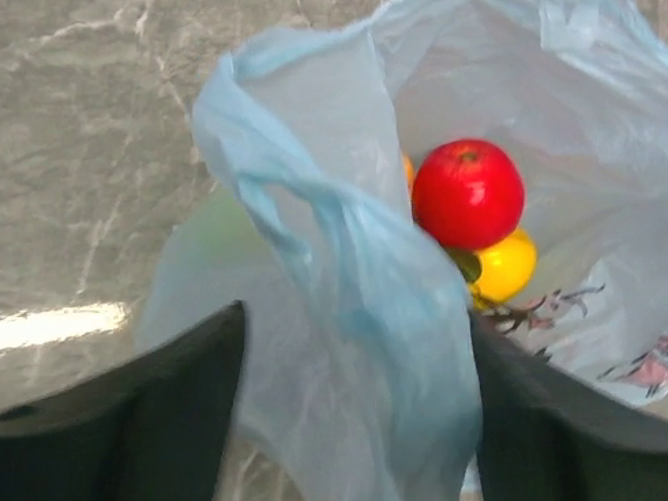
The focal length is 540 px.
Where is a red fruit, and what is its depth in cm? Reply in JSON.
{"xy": [466, 192], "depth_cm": 35.6}
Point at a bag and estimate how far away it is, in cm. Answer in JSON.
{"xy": [667, 219], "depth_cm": 32.0}
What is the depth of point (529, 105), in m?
0.32
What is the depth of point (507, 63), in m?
0.28
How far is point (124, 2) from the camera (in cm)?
39.0
